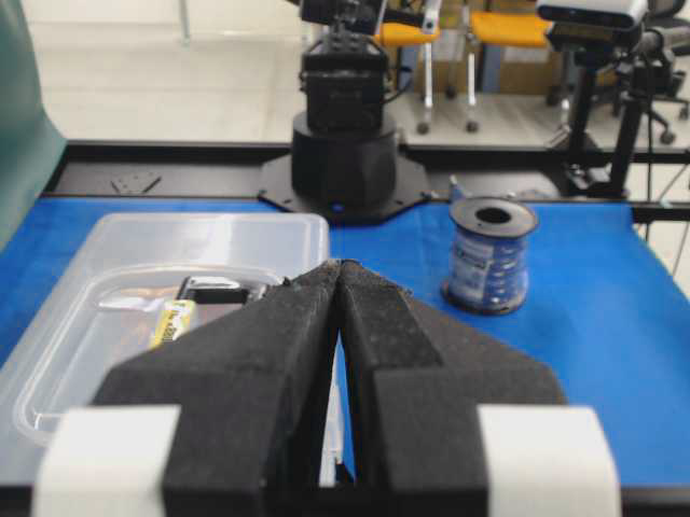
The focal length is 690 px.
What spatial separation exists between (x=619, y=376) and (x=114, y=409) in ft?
0.22

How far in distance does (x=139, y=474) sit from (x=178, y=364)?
0.048ft

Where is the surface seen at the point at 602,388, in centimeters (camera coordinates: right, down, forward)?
(3.9, 2.0, 10.0)

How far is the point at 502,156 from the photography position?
0.89 meters

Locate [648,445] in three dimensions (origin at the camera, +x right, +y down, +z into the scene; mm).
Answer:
(41, 25, 88)

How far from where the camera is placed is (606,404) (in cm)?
9.9

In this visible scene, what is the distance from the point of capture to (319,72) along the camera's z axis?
68.3cm

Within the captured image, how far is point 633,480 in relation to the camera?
0.09 metres

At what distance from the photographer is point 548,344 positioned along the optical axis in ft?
0.39

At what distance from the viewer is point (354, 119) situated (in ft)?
2.33

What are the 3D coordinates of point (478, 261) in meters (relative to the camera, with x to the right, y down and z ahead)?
(0.120, 0.006, 0.568)

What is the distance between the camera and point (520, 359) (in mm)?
69

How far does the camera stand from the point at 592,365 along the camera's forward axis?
10.3 cm

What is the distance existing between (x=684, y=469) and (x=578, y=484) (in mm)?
44

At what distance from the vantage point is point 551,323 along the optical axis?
11.8 cm
